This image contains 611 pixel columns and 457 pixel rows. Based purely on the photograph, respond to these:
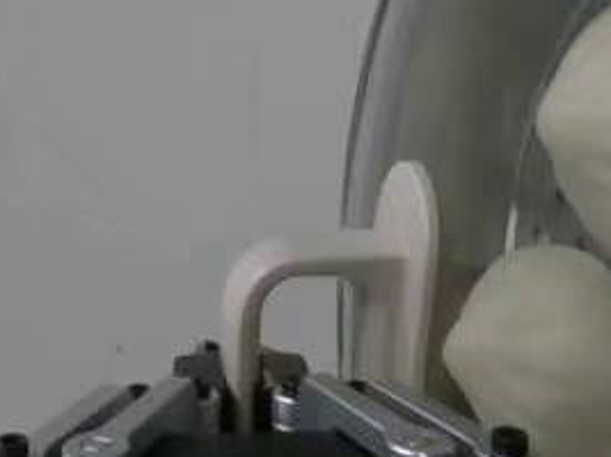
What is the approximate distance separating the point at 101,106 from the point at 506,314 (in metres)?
0.289

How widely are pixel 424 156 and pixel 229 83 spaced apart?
0.199 metres

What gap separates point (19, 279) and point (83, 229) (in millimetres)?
52

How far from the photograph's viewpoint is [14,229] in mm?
452

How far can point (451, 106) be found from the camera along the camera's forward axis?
29.5cm

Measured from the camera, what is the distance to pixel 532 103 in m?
0.296

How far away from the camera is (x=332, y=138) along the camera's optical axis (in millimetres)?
483

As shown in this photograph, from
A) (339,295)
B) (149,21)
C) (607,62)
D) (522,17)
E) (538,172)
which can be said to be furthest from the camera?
(339,295)

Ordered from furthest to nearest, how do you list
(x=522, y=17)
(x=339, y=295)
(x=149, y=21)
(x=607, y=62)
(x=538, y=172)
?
(x=339, y=295)
(x=149, y=21)
(x=538, y=172)
(x=522, y=17)
(x=607, y=62)

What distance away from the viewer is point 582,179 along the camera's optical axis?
0.677 ft

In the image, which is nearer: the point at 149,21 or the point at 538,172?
the point at 538,172

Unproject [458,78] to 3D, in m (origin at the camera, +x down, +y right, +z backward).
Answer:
(-0.056, 0.056, -0.288)

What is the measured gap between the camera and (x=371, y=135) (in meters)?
0.305

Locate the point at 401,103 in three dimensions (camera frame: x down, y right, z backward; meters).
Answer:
(-0.048, 0.035, -0.293)

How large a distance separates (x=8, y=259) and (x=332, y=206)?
0.686 feet

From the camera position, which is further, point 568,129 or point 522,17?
point 522,17

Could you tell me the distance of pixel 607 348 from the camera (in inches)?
9.78

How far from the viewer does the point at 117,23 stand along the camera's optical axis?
0.447 metres

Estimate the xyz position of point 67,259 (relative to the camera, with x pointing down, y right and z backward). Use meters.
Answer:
(0.020, -0.151, -0.461)

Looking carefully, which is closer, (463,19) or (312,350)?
(463,19)

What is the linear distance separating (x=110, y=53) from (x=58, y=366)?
0.661 ft

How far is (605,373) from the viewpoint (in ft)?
0.812
